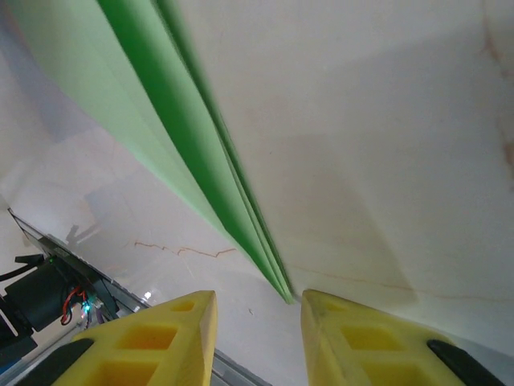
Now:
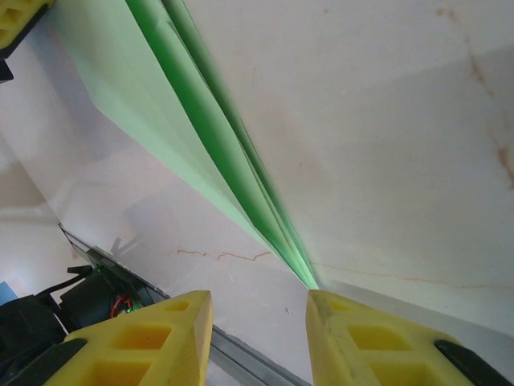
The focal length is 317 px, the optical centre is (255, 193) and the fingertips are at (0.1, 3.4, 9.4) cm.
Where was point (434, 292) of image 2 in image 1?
[413, 300]
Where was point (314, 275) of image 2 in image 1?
[286, 277]
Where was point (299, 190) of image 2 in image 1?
[271, 183]
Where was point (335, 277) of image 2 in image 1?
[305, 280]
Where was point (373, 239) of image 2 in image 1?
[350, 240]
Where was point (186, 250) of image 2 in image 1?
[144, 243]
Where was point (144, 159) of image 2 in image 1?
[103, 144]
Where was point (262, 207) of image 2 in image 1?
[237, 205]
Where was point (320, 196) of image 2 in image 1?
[294, 190]
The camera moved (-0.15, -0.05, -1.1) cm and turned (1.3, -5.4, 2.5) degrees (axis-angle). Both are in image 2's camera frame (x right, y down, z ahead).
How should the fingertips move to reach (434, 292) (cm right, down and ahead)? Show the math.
Match in image 1: (413, 300)
Lens distortion: small
Without the rotation = (413, 300) rotated by (-1.3, 5.4, -2.5) degrees = (459, 306)
Parallax in x = 459 - 434 = 25 px
Pixels from centre = 459 - 255 = 204 px
Depth = (focal length * move right - pixels from centre * move ahead) / parallax = (317 * (-0.15) - 204 * (-1.1)) / 25 = (-47.55 - (-224.4)) / 25 = 176.85 / 25 = 7.1 cm
Right of the camera = (x - centre x) * depth / focal length = (434 - 255) * 7.1 / 317 = 4.0 cm
Down from the camera = (y - centre y) * depth / focal length = (292 - 193) * 7.1 / 317 = 2.2 cm
From the fingertips = (right, down, depth) - fingertips = (4.0, 2.2, 7.1) - (0.1, 3.4, 9.4) = (3.9, -1.2, -2.3) cm
Is that point where the fingertips would close? no
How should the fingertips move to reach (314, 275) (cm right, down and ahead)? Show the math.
Match in image 1: (286, 277)
Lens distortion: small
Without the rotation = (286, 277) rotated by (-1.3, 5.4, -2.5) degrees = (321, 284)
Parallax in y = 284 - 275 = 9 px, too small to triangulate
Estimated depth ~ 10.6 cm
Right of the camera = (x - centre x) * depth / focal length = (314 - 255) * 10.6 / 317 = 2.0 cm
Down from the camera = (y - centre y) * depth / focal length = (275 - 193) * 10.6 / 317 = 2.7 cm
From the fingertips = (right, down, depth) - fingertips = (2.0, 2.7, 10.6) - (0.1, 3.4, 9.4) = (1.9, -0.7, 1.2) cm
Is that point where the fingertips would close? maybe
